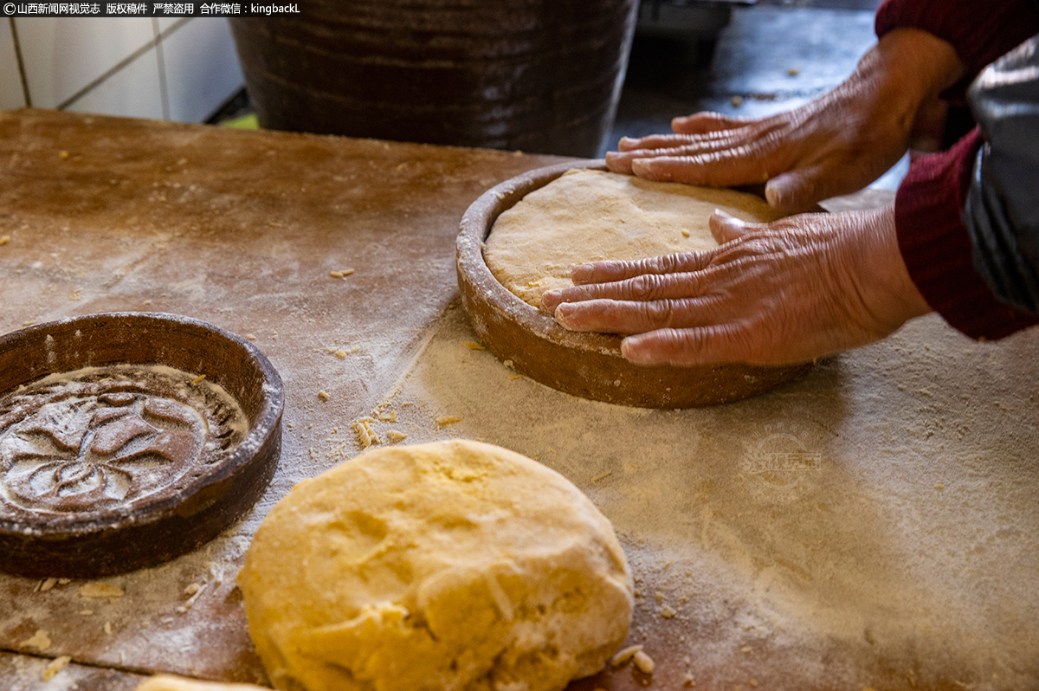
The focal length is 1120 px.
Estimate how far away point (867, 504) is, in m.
0.506
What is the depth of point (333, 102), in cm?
85.0
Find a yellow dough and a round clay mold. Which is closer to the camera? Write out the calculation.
Yellow dough: at (603, 225), depth ~ 60.4 cm
Round clay mold: at (571, 347), depth ~ 53.4 cm
Depths: 53.4 < 60.4
Closer: round clay mold
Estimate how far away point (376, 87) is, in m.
0.826
